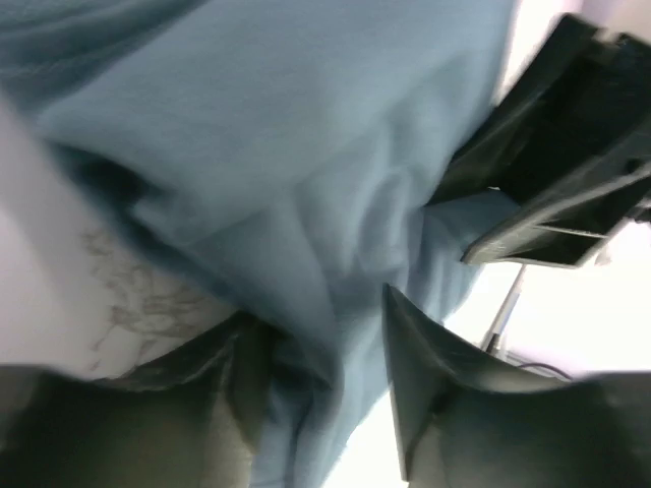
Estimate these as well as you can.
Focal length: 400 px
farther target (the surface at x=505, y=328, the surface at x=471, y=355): the surface at x=505, y=328
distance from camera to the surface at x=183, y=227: 9.4 centimetres
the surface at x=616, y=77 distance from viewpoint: 19.5 centimetres
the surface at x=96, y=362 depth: 10.0 centimetres
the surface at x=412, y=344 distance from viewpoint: 9.3 centimetres
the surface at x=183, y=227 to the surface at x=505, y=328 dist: 81.7 centimetres
